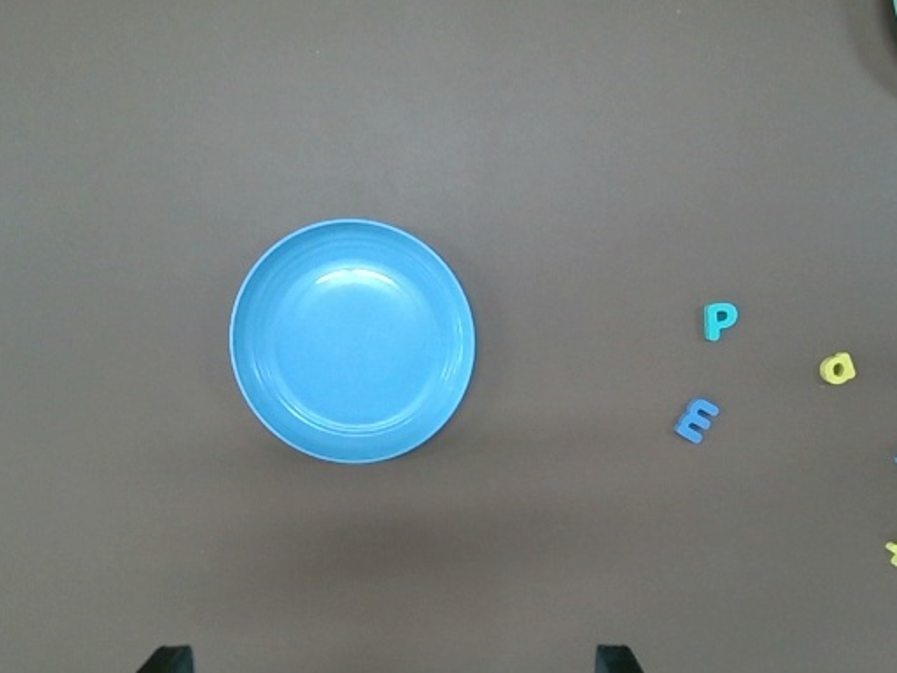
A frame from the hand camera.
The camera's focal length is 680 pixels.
i need the depth for the blue plate at <351, 335> -> 56.7 cm
Can I get the width of the blue plate at <351, 335>? -> 19.7 cm
